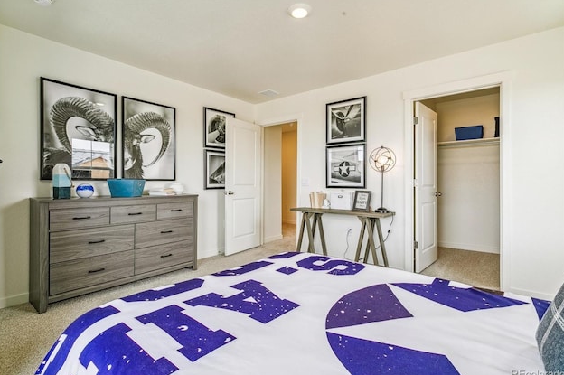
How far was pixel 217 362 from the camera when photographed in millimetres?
804

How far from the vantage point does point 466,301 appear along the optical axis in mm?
1236

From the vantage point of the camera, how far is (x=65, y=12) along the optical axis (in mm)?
2365

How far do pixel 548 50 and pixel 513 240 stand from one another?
180cm

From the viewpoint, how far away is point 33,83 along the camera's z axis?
108 inches

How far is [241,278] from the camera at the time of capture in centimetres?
150

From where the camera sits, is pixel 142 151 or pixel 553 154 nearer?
pixel 553 154

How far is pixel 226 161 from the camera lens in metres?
4.25

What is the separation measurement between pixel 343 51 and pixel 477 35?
4.01ft

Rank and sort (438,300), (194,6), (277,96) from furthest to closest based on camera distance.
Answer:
(277,96) → (194,6) → (438,300)

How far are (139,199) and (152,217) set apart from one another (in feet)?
0.82

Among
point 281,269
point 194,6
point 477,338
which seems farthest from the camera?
point 194,6

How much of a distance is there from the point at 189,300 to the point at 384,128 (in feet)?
10.5

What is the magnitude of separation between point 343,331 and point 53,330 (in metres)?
2.30

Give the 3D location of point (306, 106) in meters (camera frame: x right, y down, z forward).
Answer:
(0.37, -1.22, 4.38)

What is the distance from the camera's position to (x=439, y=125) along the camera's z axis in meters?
5.01

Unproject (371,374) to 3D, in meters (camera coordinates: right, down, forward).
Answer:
(0.23, 0.49, 0.76)

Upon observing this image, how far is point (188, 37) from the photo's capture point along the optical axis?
2.75 m

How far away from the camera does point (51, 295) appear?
247 centimetres

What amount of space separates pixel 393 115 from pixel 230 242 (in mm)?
2817

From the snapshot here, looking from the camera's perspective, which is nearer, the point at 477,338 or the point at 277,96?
the point at 477,338

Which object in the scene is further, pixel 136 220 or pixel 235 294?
pixel 136 220

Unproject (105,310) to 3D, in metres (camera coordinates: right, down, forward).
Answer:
(-0.68, 0.47, 1.12)
